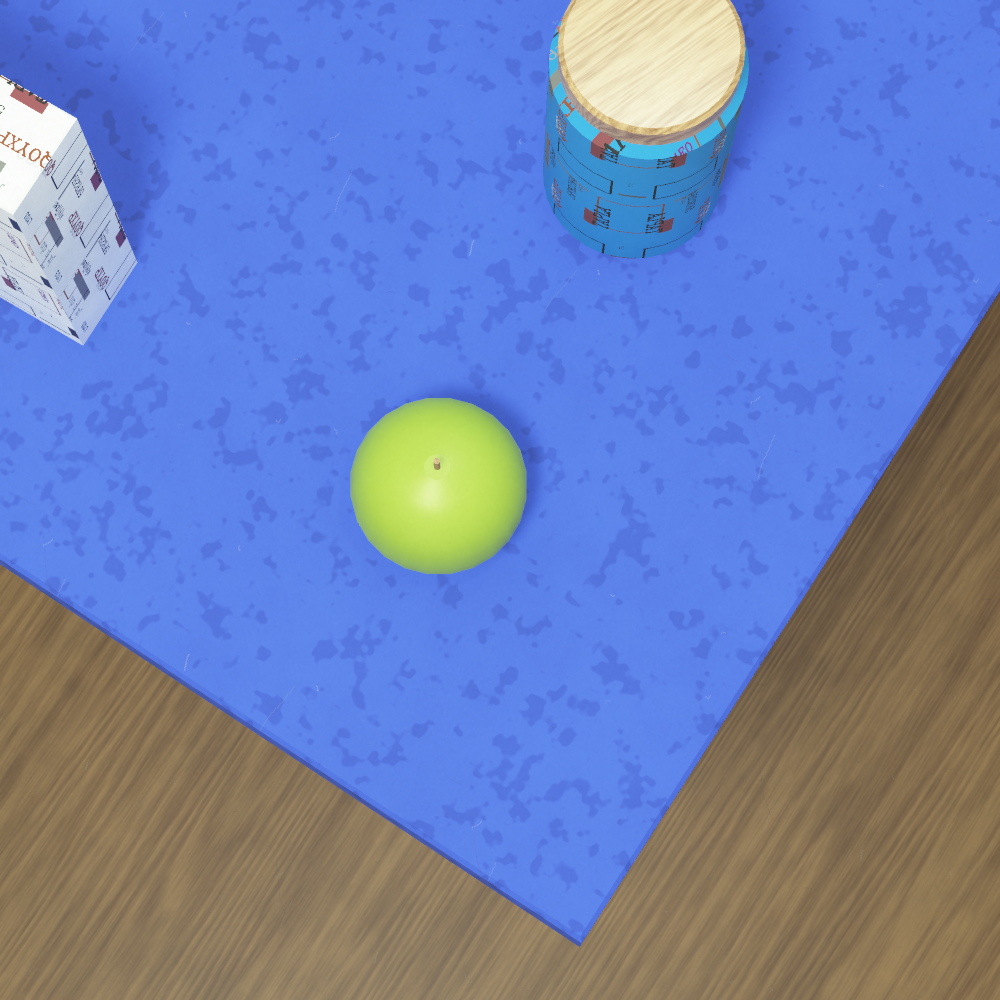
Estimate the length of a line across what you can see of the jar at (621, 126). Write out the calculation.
Physical size ≈ 7.5 cm
Opposite edges: (545, 122), (734, 132)
Size in pixels = √((734 − 545)² + (132 − 122)²) = 189 px
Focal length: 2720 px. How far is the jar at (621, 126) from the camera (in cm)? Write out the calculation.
Depth = focal length × physical size / size in pixels = 2720 × 7.5 / 189 = 107.9 cm
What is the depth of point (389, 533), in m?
1.064
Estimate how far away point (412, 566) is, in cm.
107.6
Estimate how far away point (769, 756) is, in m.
1.993
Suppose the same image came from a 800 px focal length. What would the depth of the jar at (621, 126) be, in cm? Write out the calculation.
Depth = focal length × physical size / size in pixels = 800 × 7.5 / 189 = 31.7 cm
